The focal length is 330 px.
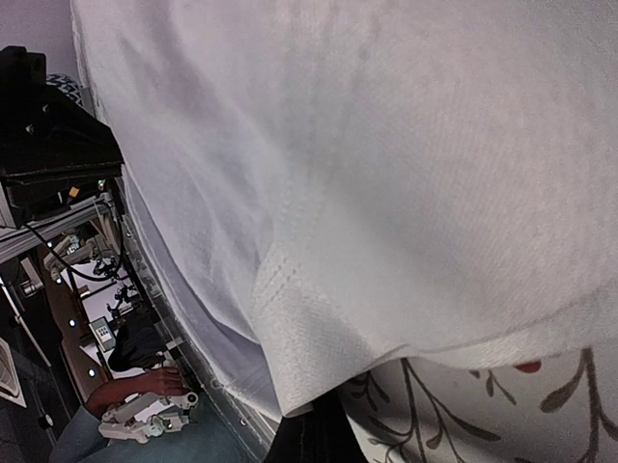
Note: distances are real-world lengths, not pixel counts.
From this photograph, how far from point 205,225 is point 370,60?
90 mm

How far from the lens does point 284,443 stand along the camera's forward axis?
0.205 ft

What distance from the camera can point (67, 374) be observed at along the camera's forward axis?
3567mm

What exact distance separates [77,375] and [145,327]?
7.564ft

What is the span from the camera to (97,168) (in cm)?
15.4

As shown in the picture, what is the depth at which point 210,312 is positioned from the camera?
13.3 cm

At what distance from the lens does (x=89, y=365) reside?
11.156 ft

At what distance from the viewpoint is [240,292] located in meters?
0.109

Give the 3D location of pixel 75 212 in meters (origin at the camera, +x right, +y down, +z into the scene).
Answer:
(-0.543, -0.038, 0.628)

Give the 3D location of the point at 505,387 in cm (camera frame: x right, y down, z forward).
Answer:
(3.0, 2.5, 4.1)

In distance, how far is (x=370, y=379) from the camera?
0.071 metres

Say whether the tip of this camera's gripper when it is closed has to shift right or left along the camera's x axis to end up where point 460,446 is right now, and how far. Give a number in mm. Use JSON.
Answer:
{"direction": "right", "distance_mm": 30}

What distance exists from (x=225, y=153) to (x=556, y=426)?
94 mm

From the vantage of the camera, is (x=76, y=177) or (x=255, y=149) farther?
(x=76, y=177)

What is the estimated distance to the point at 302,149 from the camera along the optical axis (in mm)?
62

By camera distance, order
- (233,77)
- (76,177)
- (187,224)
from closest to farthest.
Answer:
1. (233,77)
2. (187,224)
3. (76,177)

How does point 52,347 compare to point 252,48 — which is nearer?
point 252,48

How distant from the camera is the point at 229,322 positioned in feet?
0.401

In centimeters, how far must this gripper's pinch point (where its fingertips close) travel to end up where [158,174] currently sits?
10.9

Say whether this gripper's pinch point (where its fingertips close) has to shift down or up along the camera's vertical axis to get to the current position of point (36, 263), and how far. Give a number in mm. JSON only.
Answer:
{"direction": "down", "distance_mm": 47}

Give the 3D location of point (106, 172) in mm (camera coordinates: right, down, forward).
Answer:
(-115, -32, 159)

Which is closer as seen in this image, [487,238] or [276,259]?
[487,238]

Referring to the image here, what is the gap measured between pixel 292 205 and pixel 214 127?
0.109 feet

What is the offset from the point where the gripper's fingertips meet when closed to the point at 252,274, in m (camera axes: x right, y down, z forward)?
(-0.019, -0.039, 0.006)

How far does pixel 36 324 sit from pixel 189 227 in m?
1.008

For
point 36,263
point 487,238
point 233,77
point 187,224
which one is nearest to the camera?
point 487,238

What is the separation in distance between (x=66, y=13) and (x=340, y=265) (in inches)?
23.49
